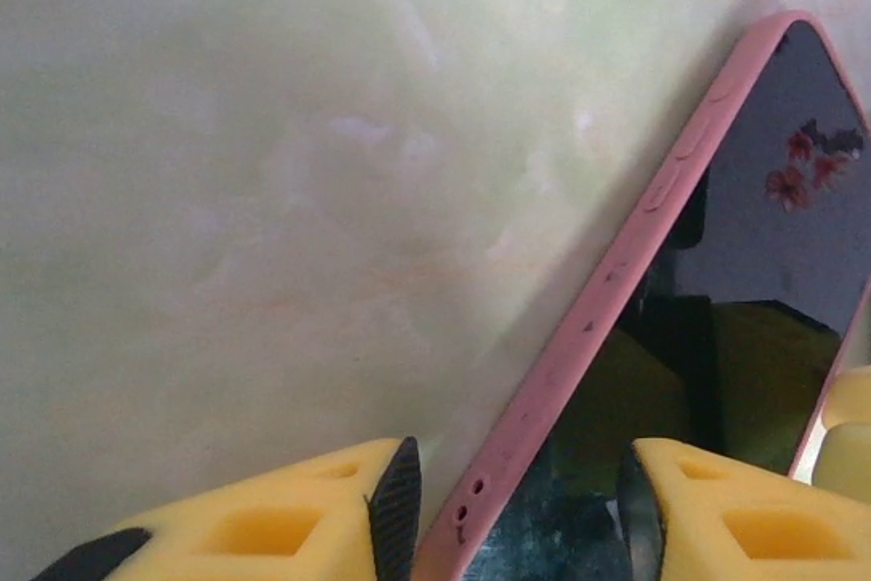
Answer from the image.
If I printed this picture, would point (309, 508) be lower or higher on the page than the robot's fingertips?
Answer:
In the picture, point (309, 508) appears lower than the robot's fingertips.
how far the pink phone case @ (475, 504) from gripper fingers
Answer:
Distance is 1.6cm.
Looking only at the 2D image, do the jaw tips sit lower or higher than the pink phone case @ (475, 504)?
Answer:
The jaw tips are higher in the 2D image.
